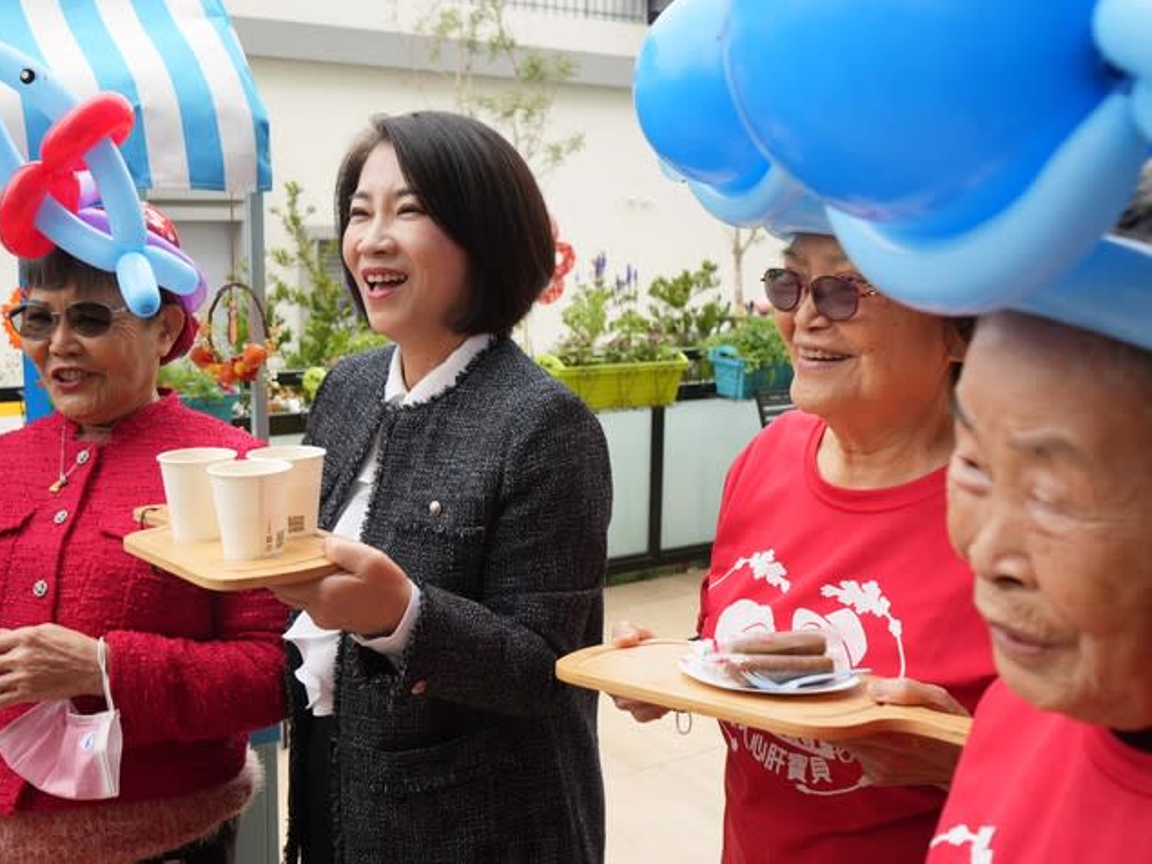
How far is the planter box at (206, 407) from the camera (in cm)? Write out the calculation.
Opposite edges: (181, 401), (236, 406)
Actual size: about 20.7 cm
Apparent size = sqrt((236 - 181)^2 + (406 - 401)^2) = 55 px
Focal length: about 1190 px
Distance from the camera = focal length * actual size / apparent size = 1190 * 20.7 / 55 = 447.9 cm
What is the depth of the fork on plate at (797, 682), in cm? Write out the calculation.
Opposite edges: (745, 683), (864, 680)
Actual size: about 11.9 cm
Apparent size = sqrt((864 - 745)^2 + (683 - 680)^2) = 119 px
Distance from the camera = focal length * actual size / apparent size = 1190 * 11.9 / 119 = 119.0 cm
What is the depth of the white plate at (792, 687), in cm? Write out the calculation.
Opposite edges: (679, 665), (859, 684)
Actual size: about 18.5 cm
Apparent size = sqrt((859 - 679)^2 + (684 - 665)^2) = 181 px
Distance from the camera = focal length * actual size / apparent size = 1190 * 18.5 / 181 = 121.6 cm
